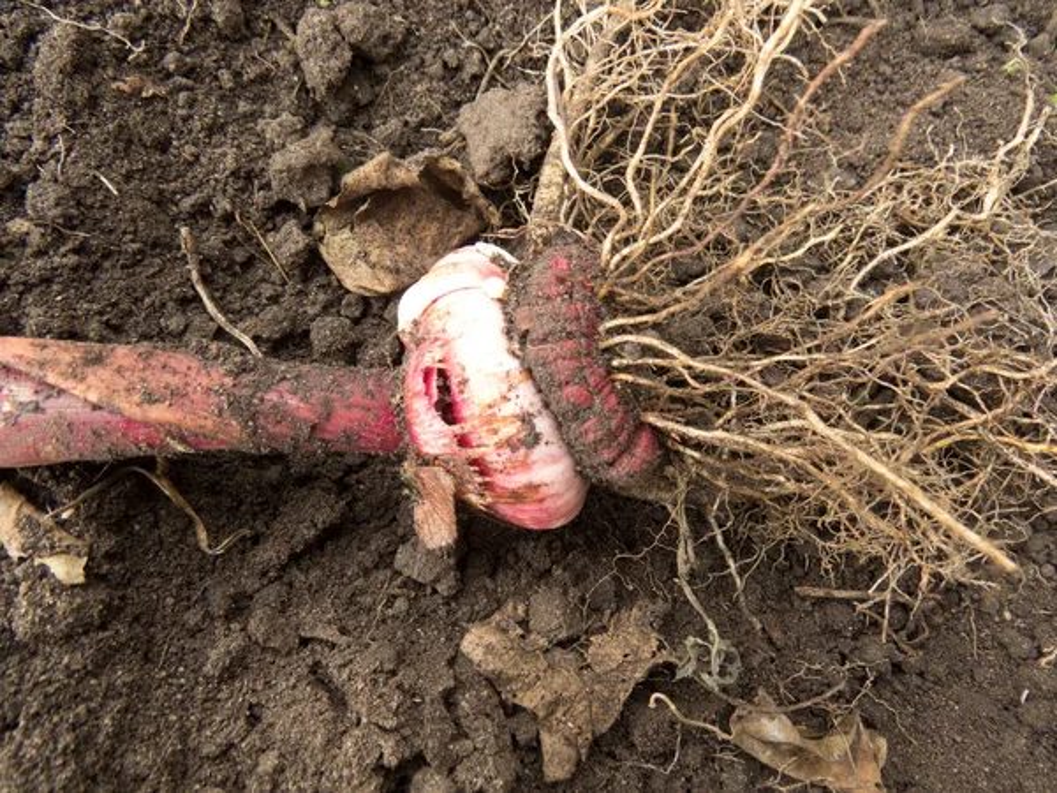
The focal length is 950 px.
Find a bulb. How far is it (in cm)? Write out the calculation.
Pixel: (480, 402)
Edges: (437, 265), (515, 522)
Apparent size = √((515 − 437)² + (522 − 265)²) = 269 px
Actual size ≈ 4.8 cm
Depth = focal length × actual size ÷ apparent size = 950 × 4.8 ÷ 269 = 17.0 cm
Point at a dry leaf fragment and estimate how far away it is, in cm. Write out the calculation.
Pixel: (566, 679)
Edges: (464, 654), (670, 659)
Apparent size = √((670 − 464)² + (659 − 654)²) = 206 px
Actual size ≈ 3.9 cm
Depth = focal length × actual size ÷ apparent size = 950 × 3.9 ÷ 206 = 18.0 cm
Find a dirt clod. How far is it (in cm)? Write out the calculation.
Pixel: (502, 131)
Edges: (474, 178), (532, 85)
Apparent size = √((532 − 474)² + (178 − 85)²) = 110 px
Actual size ≈ 2.3 cm
Depth = focal length × actual size ÷ apparent size = 950 × 2.3 ÷ 110 = 19.9 cm
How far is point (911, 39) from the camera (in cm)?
21.6
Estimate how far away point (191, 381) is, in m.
0.176
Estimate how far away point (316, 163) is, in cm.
19.8
